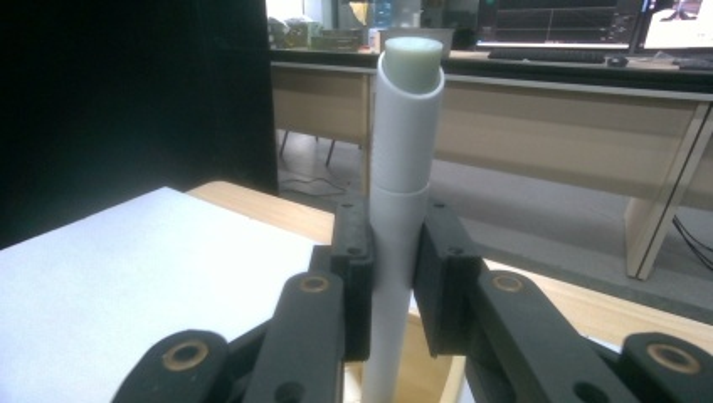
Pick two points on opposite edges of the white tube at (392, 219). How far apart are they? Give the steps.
Real size ≈ 1.3 cm
Opposite edges: (368, 218), (422, 222)
Size in pixels = √((422 − 368)² + (222 − 218)²) = 54 px
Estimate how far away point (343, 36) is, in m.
1.797
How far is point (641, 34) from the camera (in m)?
1.489
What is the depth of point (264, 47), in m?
1.291
